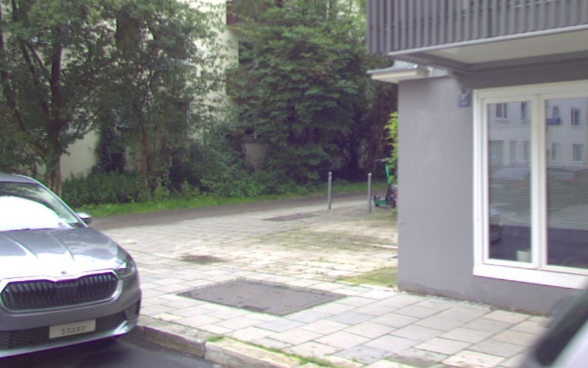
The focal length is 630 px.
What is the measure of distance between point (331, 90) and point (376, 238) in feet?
32.4

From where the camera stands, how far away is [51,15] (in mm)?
13856

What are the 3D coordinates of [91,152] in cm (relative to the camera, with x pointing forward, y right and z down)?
(2151, -681, -103)

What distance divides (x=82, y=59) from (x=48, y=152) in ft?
11.9

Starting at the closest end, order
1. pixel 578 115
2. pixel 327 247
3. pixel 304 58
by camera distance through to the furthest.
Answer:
pixel 578 115, pixel 327 247, pixel 304 58

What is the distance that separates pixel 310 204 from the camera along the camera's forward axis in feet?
62.2

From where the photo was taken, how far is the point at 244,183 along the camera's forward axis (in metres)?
20.2

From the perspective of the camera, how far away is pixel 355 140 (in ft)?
88.2

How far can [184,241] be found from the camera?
38.5 ft

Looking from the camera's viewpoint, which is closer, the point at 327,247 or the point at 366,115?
the point at 327,247

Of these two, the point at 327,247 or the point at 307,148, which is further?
the point at 307,148

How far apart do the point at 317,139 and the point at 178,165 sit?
18.6 feet

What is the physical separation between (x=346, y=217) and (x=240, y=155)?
790cm

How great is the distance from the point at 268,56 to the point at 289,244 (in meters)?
11.3

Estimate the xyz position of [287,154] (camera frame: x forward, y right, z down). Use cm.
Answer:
(2104, -20, -98)

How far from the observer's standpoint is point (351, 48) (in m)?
20.8

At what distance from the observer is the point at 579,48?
17.2 feet

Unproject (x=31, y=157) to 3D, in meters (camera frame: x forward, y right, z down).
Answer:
(18.78, -7.65, -0.75)

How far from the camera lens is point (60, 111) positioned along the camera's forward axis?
15876 mm

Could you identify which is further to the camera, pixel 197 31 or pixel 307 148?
pixel 307 148

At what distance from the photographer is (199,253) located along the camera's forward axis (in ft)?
33.5

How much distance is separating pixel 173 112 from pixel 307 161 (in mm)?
5635

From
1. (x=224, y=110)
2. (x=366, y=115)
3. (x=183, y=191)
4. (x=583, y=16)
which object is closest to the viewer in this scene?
(x=583, y=16)
